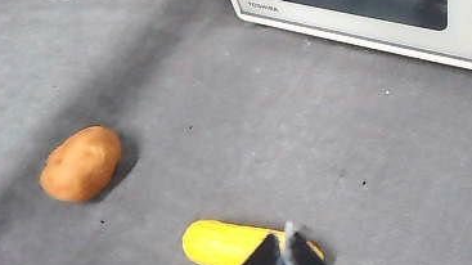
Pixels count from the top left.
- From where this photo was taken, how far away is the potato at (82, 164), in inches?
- 23.8 in
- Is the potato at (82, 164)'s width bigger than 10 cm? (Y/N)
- N
